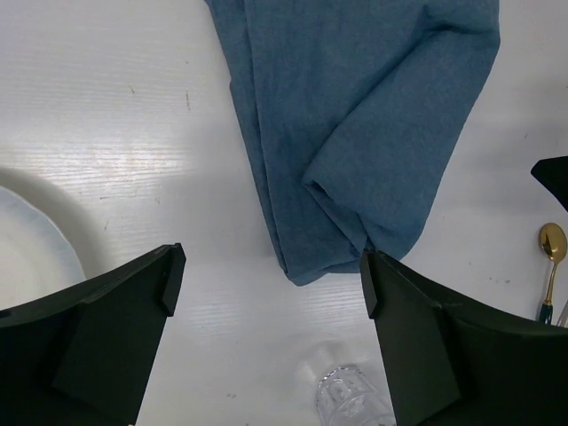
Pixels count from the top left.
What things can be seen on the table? cloth, plate, glass, spoon
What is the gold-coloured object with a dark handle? a spoon
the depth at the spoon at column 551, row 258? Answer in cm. 42.1
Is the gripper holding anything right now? No, the gripper's jaws are open with nothing held between them.
